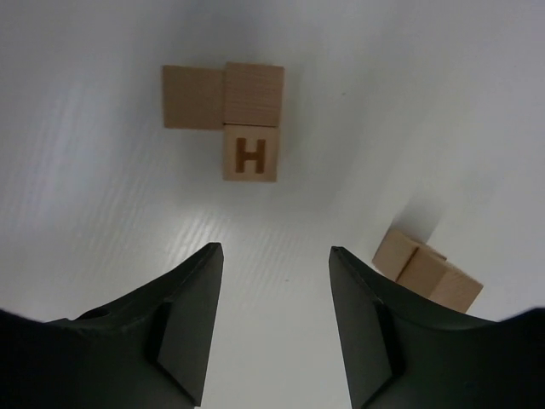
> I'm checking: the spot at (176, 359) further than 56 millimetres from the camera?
yes
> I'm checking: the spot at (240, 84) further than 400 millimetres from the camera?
no
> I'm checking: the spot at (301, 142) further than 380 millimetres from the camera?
no
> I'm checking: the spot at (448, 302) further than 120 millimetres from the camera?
yes
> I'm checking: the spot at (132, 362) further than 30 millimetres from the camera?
yes
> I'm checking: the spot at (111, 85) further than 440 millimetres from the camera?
no
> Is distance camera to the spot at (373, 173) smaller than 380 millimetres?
yes
